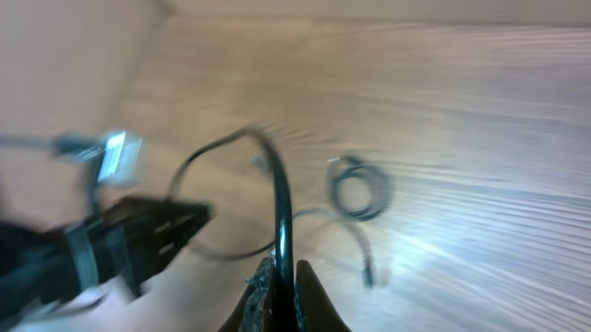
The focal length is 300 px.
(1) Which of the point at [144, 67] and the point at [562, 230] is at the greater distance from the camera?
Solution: point at [144, 67]
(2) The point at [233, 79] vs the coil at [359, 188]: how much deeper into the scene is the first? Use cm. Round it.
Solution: 20
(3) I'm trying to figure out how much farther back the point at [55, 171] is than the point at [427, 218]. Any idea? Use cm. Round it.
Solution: 32
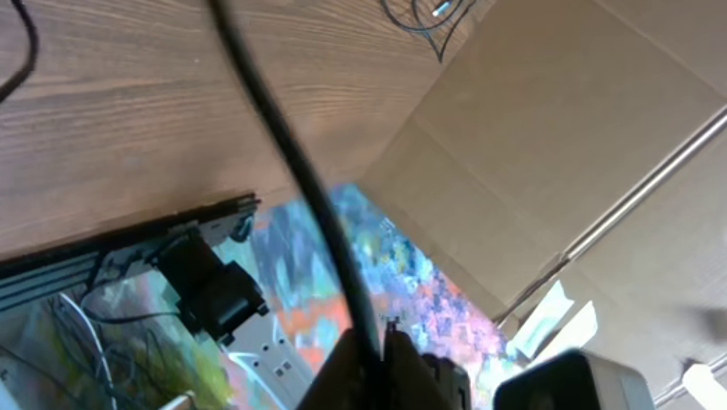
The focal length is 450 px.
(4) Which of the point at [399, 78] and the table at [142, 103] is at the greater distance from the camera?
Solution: point at [399, 78]
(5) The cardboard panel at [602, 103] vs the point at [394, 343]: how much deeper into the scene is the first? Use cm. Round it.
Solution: 70
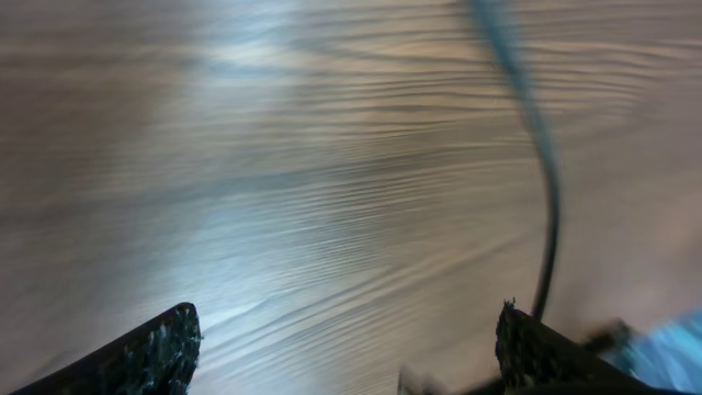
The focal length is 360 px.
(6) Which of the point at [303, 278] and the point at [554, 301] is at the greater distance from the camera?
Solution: point at [554, 301]
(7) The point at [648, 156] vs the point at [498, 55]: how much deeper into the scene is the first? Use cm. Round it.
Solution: 13
